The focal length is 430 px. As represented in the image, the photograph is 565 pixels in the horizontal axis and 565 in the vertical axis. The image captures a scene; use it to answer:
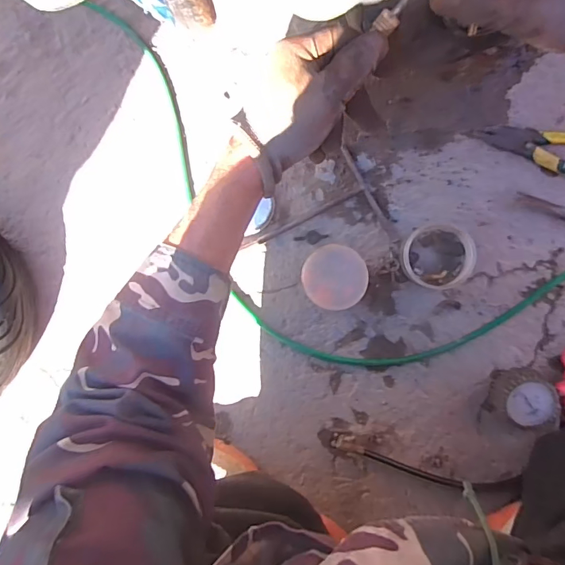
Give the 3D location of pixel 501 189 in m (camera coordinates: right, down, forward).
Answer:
(0.287, -0.125, 0.584)

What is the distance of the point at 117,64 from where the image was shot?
626mm

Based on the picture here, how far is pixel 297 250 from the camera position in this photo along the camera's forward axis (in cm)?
61.9

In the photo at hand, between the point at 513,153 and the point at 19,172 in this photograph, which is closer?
the point at 513,153

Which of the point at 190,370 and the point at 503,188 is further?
the point at 503,188

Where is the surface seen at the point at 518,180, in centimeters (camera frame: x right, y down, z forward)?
(30.7, -13.7, 58.0)

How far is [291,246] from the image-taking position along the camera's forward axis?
2.029ft

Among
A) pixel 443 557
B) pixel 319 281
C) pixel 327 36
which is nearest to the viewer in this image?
pixel 443 557

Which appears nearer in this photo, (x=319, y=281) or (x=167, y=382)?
(x=167, y=382)

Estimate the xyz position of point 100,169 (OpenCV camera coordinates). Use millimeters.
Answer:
(-289, -180, 656)

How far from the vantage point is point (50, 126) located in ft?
2.106

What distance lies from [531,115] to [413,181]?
170 mm

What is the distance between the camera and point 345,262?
55.5 centimetres

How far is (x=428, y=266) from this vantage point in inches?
23.14

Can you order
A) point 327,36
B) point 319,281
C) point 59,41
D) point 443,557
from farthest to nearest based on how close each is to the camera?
point 59,41
point 319,281
point 327,36
point 443,557

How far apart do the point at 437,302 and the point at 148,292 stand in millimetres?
411

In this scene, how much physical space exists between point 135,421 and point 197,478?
0.198 ft

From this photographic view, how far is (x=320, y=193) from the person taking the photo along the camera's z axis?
0.614 meters

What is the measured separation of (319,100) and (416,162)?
0.333 meters

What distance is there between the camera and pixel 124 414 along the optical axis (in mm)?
301

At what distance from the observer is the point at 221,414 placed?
636 millimetres

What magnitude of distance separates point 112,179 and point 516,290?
60.8 cm

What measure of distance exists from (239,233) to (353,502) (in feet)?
1.486
